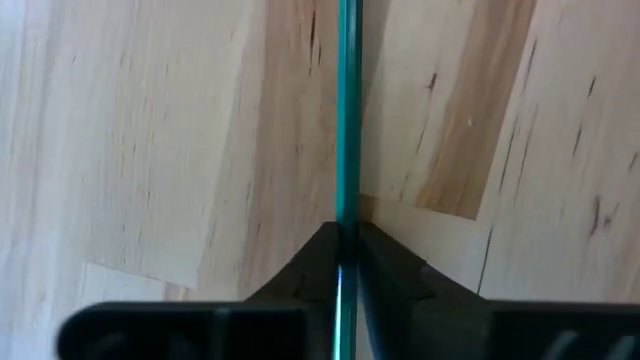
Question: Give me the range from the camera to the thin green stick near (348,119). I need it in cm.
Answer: Roughly 9.7 centimeters.

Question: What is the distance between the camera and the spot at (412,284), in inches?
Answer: Approximately 2.5 inches.

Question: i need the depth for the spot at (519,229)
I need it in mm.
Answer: Approximately 100 millimeters.

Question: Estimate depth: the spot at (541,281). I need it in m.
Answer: Looks like 0.102 meters.

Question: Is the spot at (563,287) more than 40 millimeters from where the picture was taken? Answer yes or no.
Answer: yes

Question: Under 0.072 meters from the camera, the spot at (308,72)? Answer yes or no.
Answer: no

